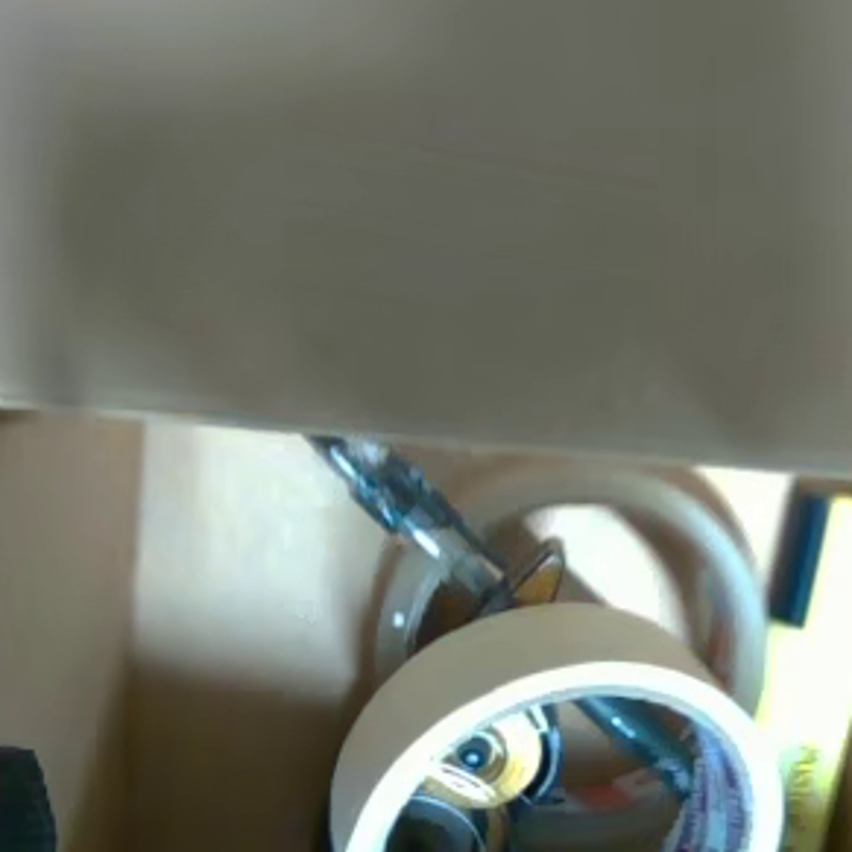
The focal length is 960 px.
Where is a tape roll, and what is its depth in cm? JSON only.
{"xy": [534, 657], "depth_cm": 17.6}
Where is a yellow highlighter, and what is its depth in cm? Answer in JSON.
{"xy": [827, 598], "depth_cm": 22.5}
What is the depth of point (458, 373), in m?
0.129
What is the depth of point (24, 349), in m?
0.122
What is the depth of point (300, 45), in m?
0.125
